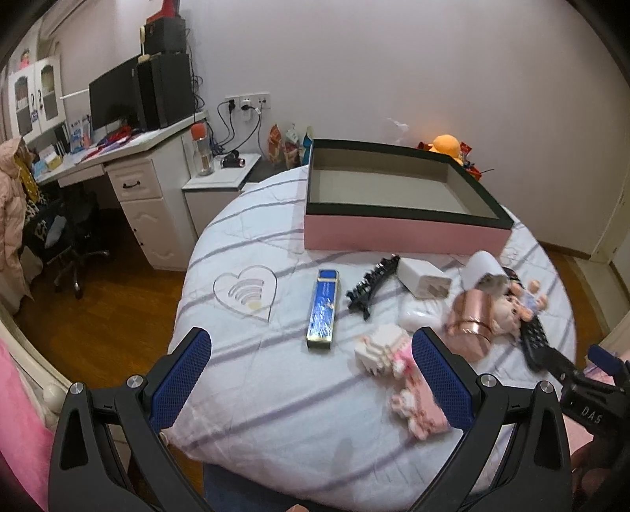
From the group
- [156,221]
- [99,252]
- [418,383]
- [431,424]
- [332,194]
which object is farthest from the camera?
[99,252]

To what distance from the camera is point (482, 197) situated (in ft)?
1.016

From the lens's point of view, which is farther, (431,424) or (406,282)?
(406,282)

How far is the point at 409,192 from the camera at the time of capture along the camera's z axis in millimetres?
380

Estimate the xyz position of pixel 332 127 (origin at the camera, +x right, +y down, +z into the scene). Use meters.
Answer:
(0.123, -0.680, 1.116)

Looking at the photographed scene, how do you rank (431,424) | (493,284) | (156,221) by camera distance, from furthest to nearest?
(156,221) > (493,284) > (431,424)

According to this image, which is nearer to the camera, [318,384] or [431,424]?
[431,424]

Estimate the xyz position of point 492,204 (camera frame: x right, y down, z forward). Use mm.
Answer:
(278, -84, 285)

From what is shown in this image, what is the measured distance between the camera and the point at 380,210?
244 mm

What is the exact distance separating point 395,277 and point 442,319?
73mm

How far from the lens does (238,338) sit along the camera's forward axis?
7.61 inches

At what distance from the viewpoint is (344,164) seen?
0.435 meters

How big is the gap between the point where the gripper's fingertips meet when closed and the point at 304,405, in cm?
7.5

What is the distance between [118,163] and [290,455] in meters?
1.151

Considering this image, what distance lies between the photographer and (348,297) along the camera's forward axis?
0.748 ft

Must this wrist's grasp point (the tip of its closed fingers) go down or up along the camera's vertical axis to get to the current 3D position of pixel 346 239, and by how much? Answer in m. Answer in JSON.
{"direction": "up", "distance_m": 0.057}

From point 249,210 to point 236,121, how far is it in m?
1.092

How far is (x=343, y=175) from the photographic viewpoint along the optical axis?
0.414 m

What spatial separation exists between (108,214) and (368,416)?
2468mm

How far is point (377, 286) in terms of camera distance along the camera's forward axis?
233 millimetres

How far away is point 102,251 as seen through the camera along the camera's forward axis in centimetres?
121.6

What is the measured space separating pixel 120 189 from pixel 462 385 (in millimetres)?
1245

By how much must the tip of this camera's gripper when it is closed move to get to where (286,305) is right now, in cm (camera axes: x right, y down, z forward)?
(-2.0, 0.8, 8.9)

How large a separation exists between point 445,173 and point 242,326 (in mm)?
465

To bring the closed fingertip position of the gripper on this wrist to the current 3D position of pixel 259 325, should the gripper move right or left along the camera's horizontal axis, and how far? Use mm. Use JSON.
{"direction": "left", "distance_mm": 43}

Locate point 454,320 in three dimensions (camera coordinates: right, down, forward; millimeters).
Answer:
(126, 53, 177)

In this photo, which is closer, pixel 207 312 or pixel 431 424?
pixel 431 424
